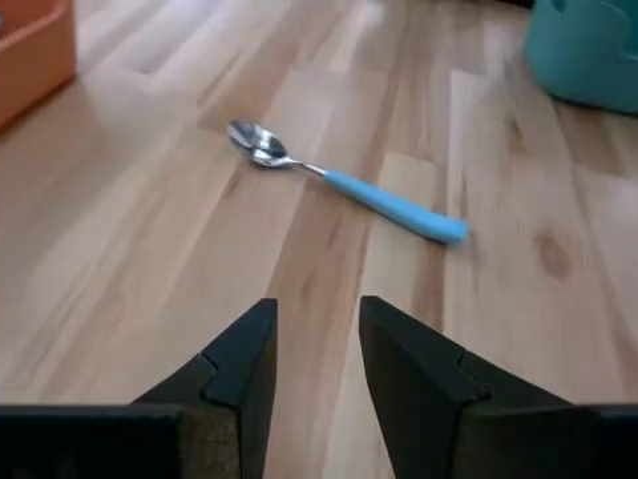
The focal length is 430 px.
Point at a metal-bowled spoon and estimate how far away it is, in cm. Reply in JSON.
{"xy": [443, 228], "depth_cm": 24.0}
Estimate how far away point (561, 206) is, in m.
0.281
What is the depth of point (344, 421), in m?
0.176
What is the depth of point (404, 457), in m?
0.079
